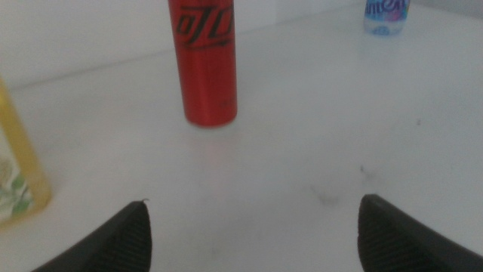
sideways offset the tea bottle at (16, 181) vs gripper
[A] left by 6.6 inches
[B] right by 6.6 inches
A
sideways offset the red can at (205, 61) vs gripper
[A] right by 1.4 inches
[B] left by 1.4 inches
B
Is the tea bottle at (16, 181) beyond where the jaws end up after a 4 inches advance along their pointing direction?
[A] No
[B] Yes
B
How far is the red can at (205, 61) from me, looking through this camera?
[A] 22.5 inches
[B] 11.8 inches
B
